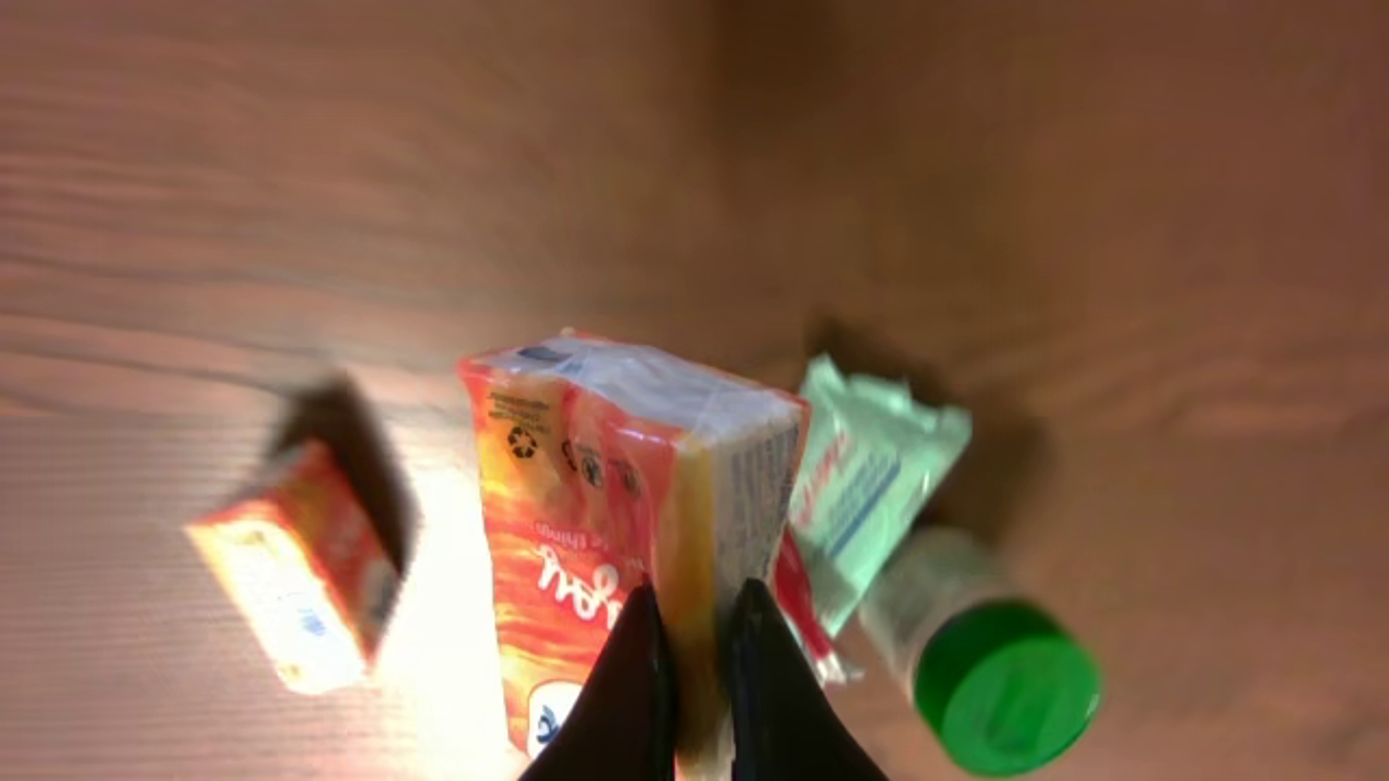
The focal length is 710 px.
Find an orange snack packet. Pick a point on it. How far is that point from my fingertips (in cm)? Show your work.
Where the fingertips would meet: pixel (686, 646), depth ≈ 9.5 cm
Orange snack packet: pixel (291, 552), depth ≈ 22.9 cm
Forward = object depth - fingertip depth = 22.9 - 9.5 = 13.4 cm
Right of the fingertips ≈ -13.0 cm
Down from the fingertips ≈ 1.9 cm
Distance = √(forward² + right² + down²) = √(13.4² + (-13.0)² + 1.9²) = 18.8 cm
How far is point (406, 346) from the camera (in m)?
0.262
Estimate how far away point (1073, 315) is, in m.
0.308
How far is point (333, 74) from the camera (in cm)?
23.0
